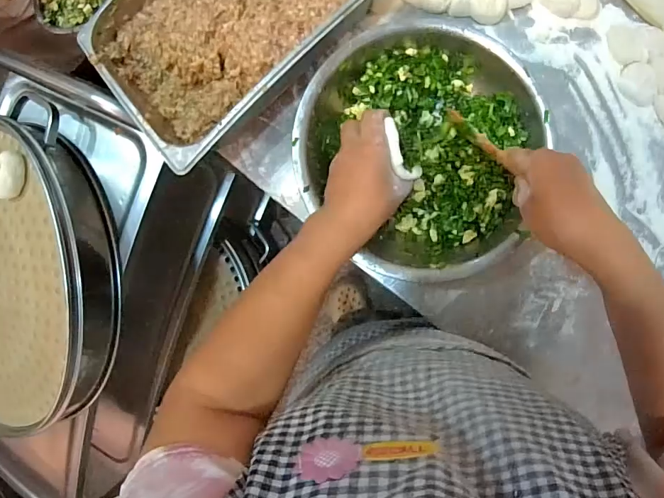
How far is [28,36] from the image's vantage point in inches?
26.61

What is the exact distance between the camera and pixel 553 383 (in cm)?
46.7

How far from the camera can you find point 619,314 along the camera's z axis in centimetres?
27.5

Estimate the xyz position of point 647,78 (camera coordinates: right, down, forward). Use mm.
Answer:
(398, -208, 413)

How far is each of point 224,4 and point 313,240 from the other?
30.7 centimetres

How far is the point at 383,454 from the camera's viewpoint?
0.734 ft

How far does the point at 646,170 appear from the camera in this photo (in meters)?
0.440

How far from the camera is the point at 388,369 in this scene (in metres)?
0.365

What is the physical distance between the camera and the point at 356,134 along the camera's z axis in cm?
41.0

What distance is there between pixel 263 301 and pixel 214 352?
5.5 centimetres

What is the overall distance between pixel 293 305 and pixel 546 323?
1.048 ft

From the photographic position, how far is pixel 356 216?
1.229 ft

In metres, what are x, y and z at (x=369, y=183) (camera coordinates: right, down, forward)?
(0.033, -0.058, 0.382)

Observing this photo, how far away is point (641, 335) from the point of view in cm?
25.4

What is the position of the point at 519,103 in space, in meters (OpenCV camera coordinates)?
(0.199, -0.153, 0.415)
